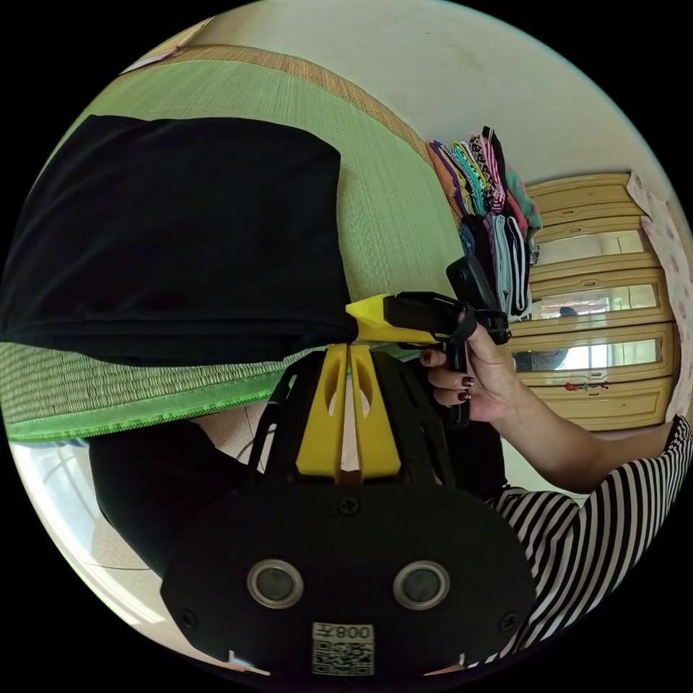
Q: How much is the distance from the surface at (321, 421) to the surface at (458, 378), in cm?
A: 14.1
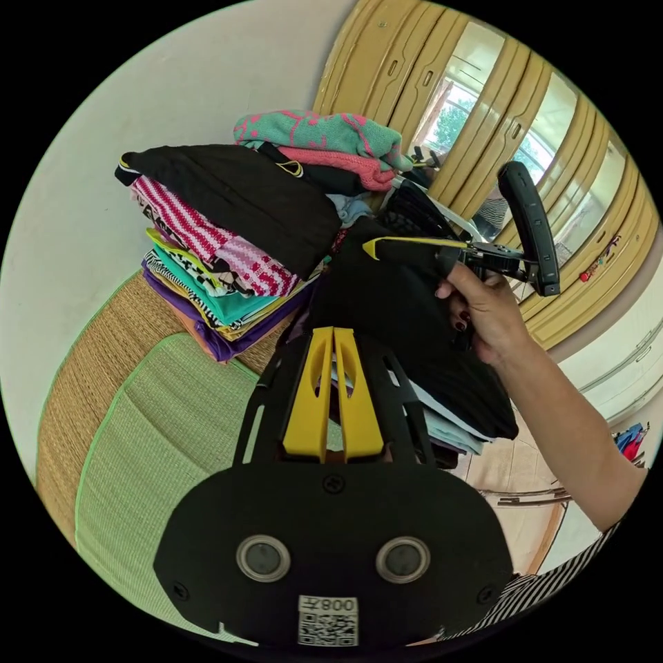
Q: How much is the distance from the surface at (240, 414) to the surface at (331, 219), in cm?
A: 47.0
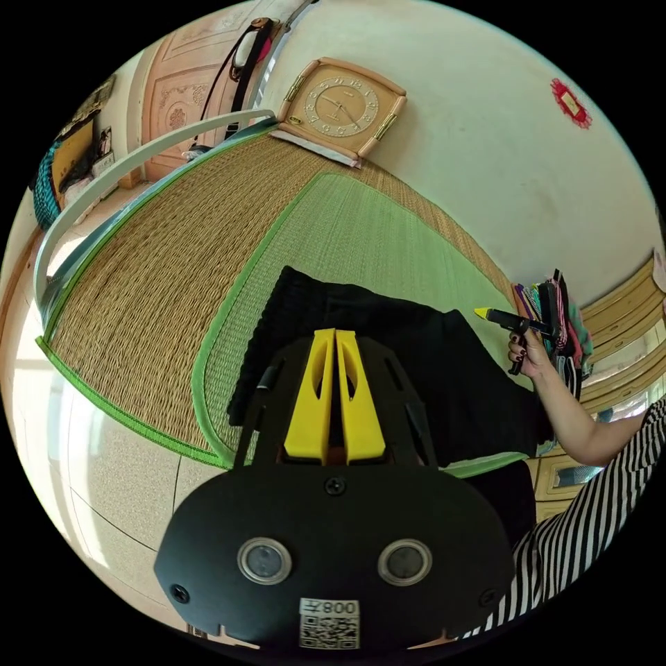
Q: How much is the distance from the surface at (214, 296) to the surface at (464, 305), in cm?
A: 72.0
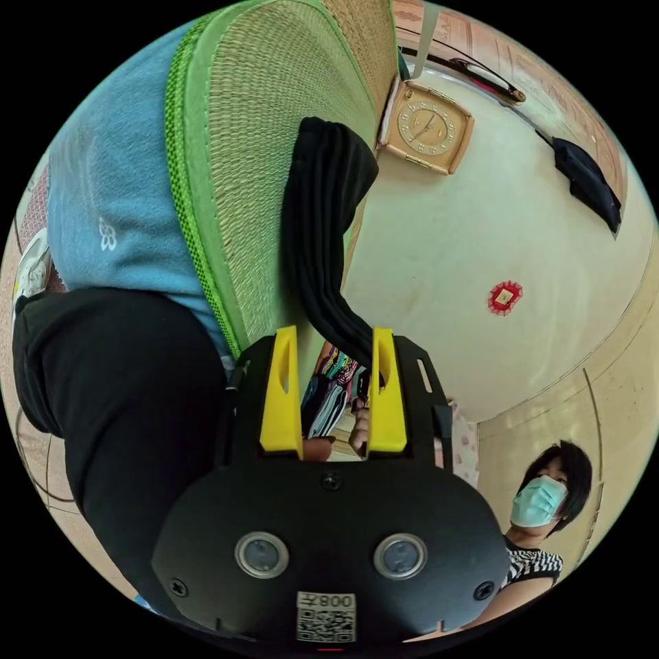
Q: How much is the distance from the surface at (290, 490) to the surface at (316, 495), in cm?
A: 0.8
